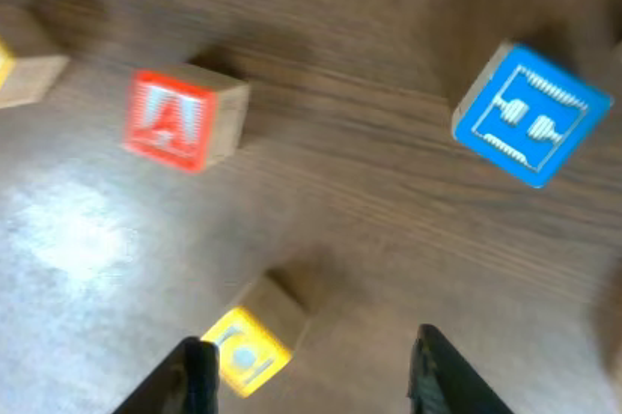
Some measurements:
[request] Does the block at (529, 112) have to shift right to be in line with the gripper, which stays put?
A: Yes
B: No
[reply] B
[request] In the frame, is the cube at (187, 100) to the right or to the left of the block at (529, 112)?
A: right
B: left
[reply] B
